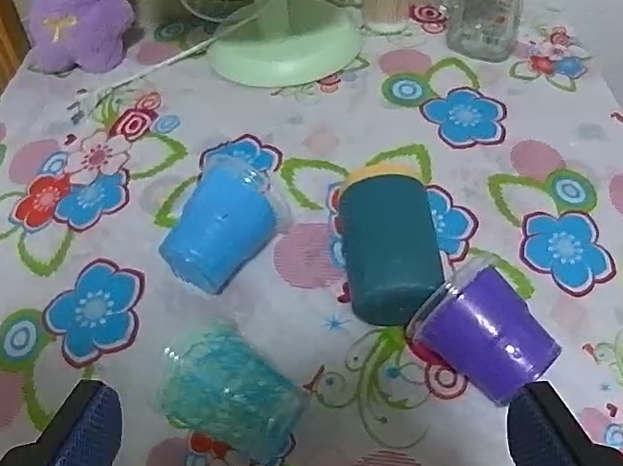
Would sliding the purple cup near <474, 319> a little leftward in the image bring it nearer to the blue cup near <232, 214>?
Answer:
yes
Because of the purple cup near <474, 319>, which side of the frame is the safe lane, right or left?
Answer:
left
